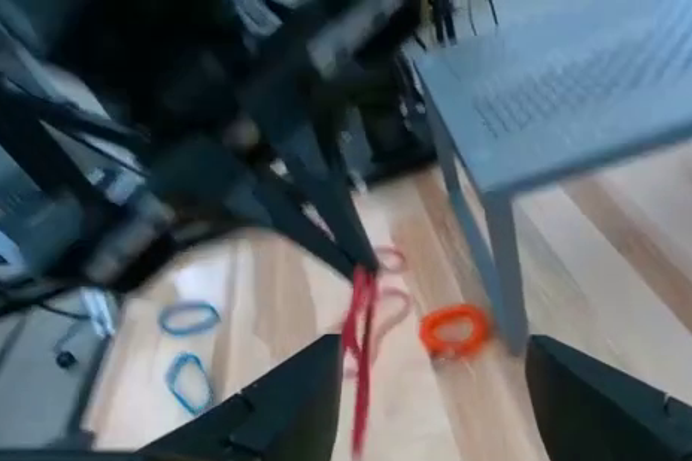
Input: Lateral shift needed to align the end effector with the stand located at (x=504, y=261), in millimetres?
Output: 58 millimetres right.
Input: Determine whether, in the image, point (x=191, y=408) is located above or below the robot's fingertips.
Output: Below.
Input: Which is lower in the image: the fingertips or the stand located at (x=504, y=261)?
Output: The fingertips.
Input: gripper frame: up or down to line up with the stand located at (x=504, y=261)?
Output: Down.
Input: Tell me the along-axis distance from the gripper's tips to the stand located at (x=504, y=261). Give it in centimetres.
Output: 17.9 centimetres.
